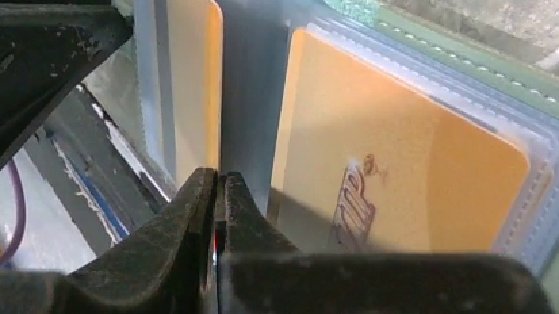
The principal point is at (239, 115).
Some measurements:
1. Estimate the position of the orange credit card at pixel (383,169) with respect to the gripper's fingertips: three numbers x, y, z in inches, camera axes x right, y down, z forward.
(1.2, -0.2, -1.8)
